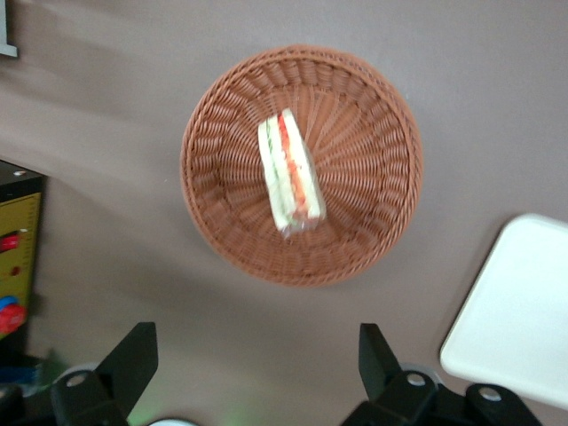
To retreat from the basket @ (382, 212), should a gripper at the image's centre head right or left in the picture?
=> left
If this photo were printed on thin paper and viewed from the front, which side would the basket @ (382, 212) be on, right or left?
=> right
